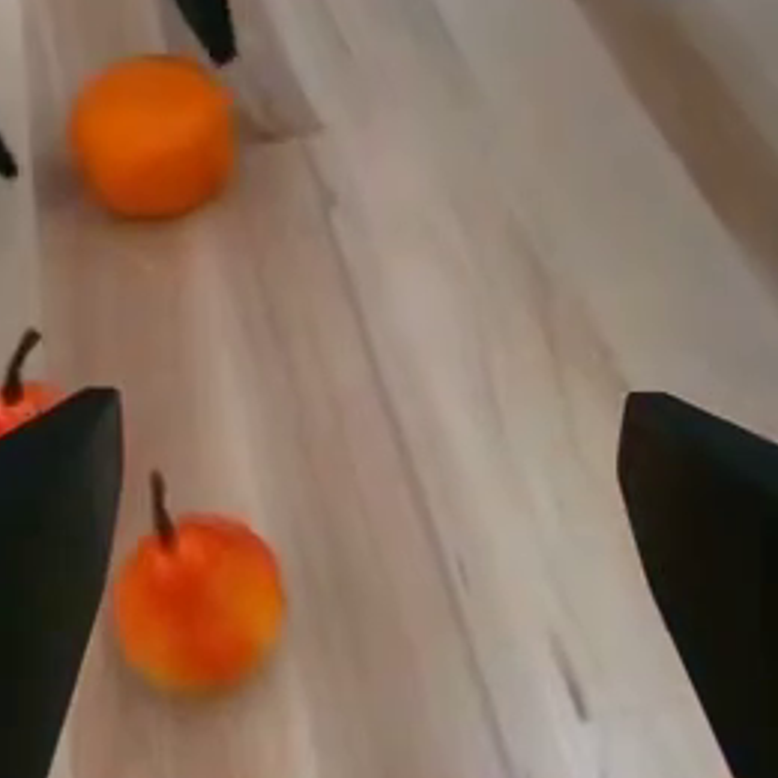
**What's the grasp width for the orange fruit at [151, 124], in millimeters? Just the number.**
41

